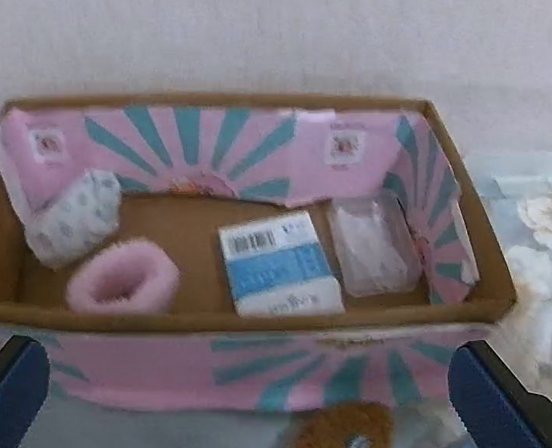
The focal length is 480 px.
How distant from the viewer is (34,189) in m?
0.314

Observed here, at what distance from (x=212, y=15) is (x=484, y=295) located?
23.4 centimetres

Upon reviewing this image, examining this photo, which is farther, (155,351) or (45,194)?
(45,194)

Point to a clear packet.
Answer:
[369, 238]

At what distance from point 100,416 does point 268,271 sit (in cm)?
14.1

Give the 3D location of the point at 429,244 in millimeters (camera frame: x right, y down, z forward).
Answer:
(105, 14, 315)

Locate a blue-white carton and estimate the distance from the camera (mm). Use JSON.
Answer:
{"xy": [278, 271], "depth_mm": 300}

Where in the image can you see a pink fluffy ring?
(121,280)

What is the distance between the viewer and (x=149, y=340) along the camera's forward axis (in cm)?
21.8

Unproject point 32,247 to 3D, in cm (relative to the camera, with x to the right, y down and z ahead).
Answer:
(-17.1, 1.6, 30.3)

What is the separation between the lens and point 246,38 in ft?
0.940

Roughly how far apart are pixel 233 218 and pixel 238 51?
126 mm

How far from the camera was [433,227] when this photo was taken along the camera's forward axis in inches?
12.20

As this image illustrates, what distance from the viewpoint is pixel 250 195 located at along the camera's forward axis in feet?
1.168

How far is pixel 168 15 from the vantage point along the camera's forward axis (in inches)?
10.96

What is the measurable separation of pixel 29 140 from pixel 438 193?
288mm

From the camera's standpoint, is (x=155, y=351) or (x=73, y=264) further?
(x=73, y=264)

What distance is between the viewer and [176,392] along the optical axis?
26.7 cm

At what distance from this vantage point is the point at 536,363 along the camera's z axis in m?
0.297
